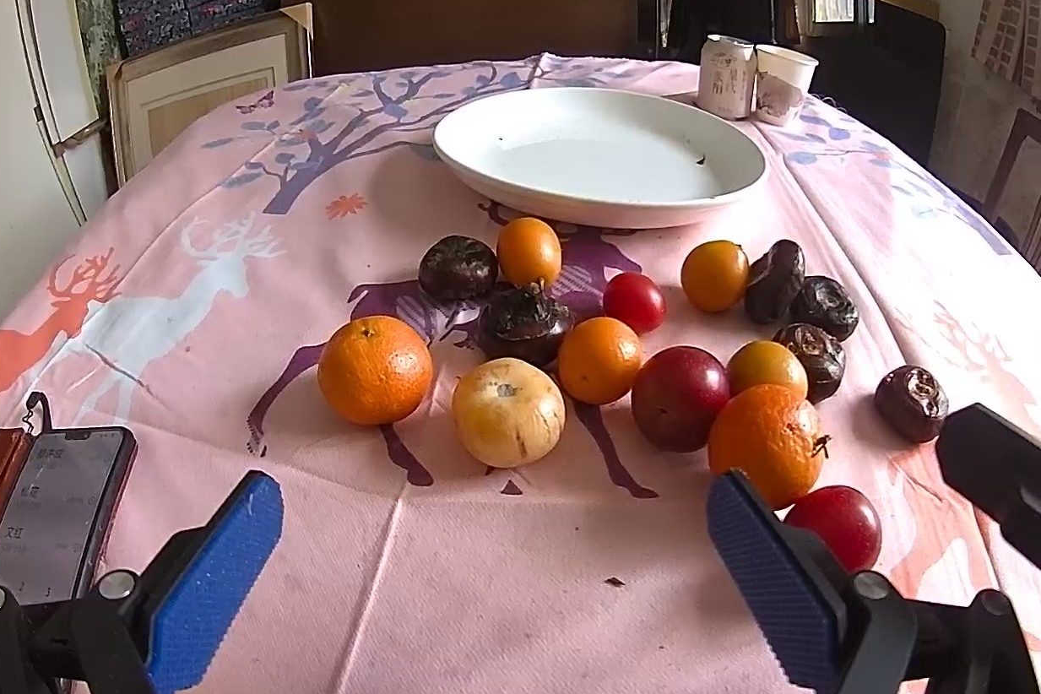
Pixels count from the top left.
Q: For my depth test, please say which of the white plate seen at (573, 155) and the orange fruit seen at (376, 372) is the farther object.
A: white plate
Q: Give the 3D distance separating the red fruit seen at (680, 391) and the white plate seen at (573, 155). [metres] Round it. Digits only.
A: 0.28
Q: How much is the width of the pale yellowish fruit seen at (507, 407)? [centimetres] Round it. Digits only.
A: 4
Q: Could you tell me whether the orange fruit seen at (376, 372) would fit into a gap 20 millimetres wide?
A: No.
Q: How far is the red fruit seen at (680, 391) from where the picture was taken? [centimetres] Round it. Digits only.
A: 18
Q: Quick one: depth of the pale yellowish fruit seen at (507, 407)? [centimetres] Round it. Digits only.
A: 18
